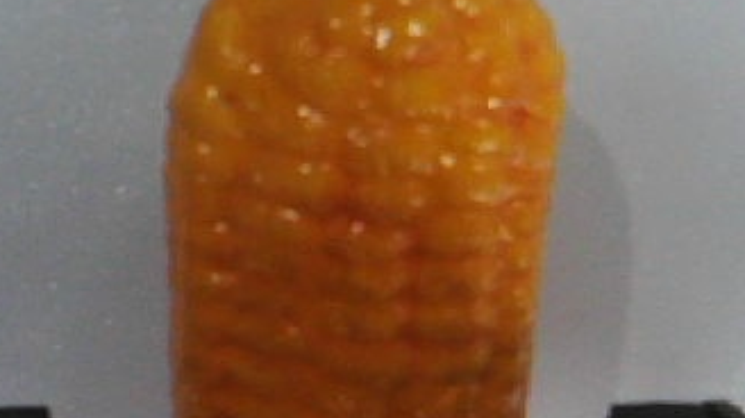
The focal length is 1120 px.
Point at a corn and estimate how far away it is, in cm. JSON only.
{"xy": [369, 94], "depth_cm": 11.4}
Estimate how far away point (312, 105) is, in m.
0.12
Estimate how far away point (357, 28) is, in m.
0.12
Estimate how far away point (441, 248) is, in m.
0.12
